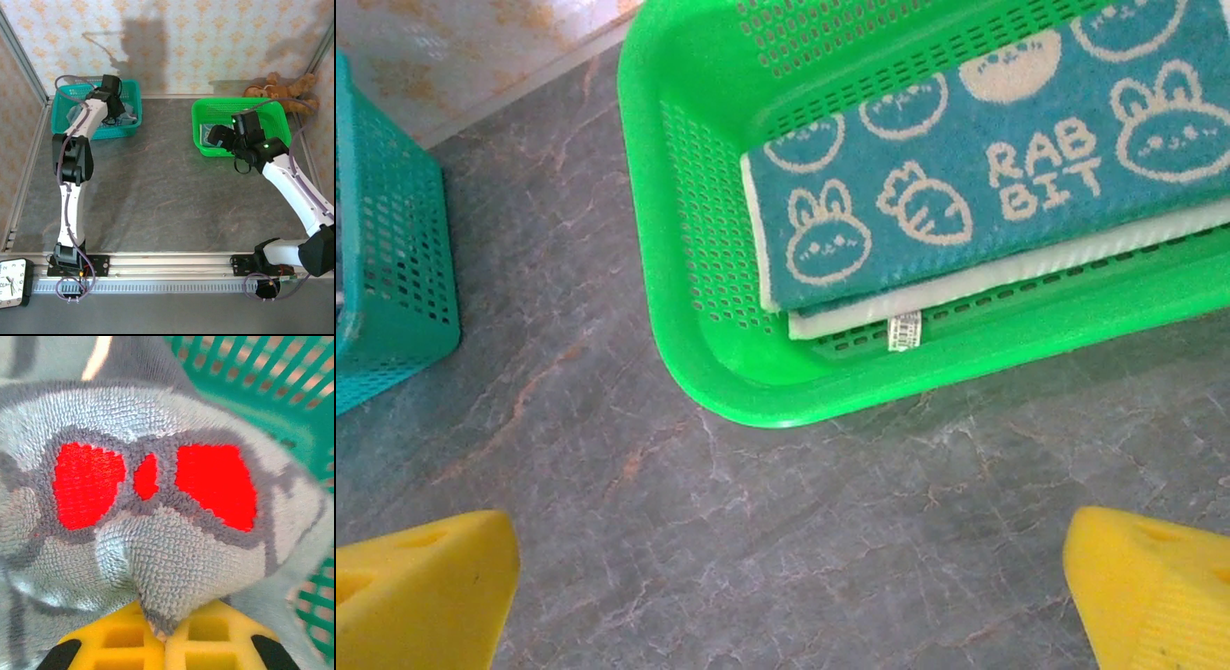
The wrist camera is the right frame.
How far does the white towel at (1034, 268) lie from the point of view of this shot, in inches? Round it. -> 11
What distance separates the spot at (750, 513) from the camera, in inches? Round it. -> 13
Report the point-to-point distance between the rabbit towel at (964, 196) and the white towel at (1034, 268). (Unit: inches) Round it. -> 2
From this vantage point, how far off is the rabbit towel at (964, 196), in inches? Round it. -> 11
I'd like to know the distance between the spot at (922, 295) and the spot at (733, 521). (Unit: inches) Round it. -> 7
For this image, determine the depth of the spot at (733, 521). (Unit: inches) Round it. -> 13
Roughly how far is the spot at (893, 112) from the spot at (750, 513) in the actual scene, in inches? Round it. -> 10
